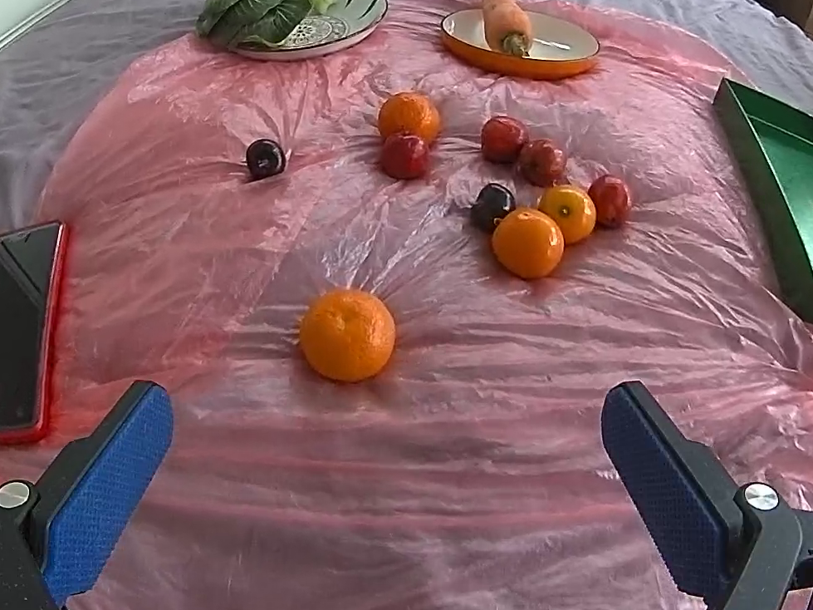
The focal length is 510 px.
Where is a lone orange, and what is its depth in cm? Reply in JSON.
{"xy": [347, 336], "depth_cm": 22.7}
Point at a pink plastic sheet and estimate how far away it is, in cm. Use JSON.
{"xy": [380, 550], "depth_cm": 17.1}
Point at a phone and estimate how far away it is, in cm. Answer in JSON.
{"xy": [7, 330], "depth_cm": 23.8}
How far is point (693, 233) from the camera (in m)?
0.292
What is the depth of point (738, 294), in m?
0.256
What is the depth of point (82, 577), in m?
0.060
